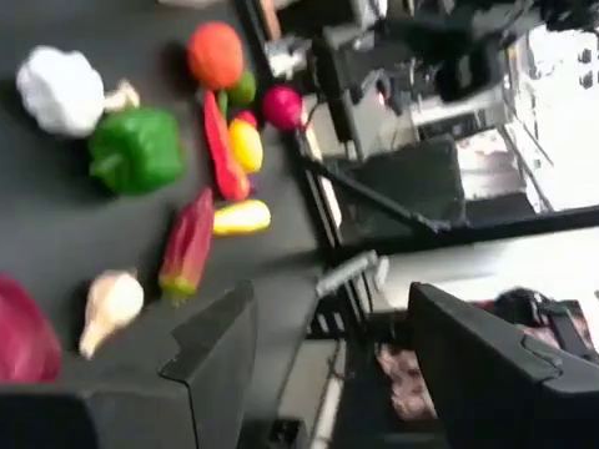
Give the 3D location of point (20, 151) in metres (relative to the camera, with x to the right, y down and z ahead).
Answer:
(-0.209, -0.055, 0.300)

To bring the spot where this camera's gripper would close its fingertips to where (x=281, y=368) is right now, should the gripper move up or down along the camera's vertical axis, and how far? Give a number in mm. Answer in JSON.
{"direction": "down", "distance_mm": 199}

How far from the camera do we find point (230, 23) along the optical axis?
64.6cm

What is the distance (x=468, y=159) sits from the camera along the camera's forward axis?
5.003 m

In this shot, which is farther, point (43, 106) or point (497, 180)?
point (497, 180)

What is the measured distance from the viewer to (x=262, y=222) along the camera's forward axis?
0.555 metres

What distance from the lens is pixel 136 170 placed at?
1.087ft

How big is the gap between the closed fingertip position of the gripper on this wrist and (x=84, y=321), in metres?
0.290

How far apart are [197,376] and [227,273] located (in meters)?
0.469

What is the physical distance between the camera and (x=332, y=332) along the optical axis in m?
0.978

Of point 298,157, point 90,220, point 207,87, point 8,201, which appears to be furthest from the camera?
point 298,157

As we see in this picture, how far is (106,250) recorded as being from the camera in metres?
0.357

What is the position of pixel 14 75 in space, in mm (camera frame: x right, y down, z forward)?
(-218, -114, 305)

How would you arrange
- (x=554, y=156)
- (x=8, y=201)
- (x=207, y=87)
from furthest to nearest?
(x=554, y=156)
(x=207, y=87)
(x=8, y=201)

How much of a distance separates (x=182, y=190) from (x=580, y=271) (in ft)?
15.907

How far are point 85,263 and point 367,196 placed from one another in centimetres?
56.3

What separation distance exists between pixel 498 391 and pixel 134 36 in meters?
0.484

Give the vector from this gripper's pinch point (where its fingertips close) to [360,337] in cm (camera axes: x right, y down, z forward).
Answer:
(13.8, 25.5, 87.3)

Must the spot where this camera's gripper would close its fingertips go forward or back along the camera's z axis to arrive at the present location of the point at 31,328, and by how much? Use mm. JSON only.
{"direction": "forward", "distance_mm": 131}

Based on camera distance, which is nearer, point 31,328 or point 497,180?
point 31,328

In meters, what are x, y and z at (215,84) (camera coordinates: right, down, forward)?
(-0.107, -0.177, 0.512)

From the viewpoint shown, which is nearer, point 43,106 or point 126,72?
point 43,106

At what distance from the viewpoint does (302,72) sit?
73.4 centimetres

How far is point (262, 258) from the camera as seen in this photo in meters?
0.613

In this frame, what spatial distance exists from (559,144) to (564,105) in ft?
1.396

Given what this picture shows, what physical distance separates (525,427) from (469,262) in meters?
5.086

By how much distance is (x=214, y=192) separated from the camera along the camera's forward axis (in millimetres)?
524
